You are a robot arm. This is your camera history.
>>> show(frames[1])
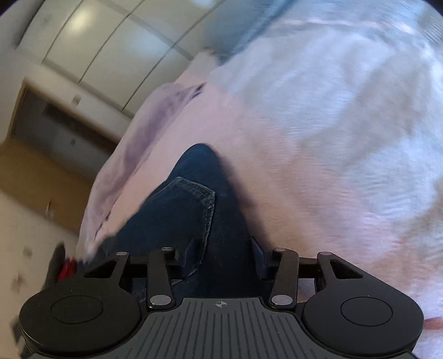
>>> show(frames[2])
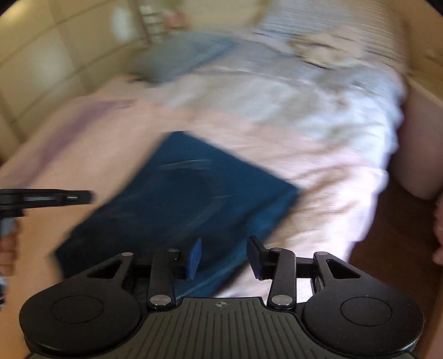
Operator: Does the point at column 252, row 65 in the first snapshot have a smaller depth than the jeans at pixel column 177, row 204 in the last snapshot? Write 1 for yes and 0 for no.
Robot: 0
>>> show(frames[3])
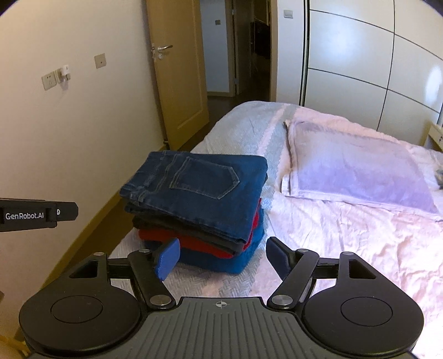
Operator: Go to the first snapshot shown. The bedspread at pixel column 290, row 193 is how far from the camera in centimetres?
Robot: 19.1 cm
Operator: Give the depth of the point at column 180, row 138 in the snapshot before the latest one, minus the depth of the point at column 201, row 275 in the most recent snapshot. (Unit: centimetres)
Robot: -6.6 cm
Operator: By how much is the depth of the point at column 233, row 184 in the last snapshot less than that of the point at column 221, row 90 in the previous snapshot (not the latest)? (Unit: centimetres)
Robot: 13.5 cm
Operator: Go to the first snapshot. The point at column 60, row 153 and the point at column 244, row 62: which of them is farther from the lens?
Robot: The point at column 60, row 153
